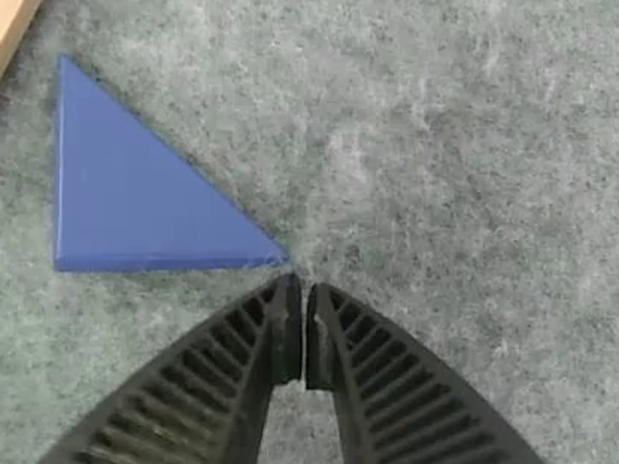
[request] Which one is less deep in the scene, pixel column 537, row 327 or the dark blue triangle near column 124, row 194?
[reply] The dark blue triangle near column 124, row 194.
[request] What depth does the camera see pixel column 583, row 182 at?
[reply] ~18.8cm.
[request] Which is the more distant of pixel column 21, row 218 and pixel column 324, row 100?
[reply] Pixel column 324, row 100.
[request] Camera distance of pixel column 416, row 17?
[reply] ~18.5cm.
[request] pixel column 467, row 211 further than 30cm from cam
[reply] No.
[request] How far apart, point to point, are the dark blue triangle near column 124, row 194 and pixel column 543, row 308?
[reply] ~10.9cm.
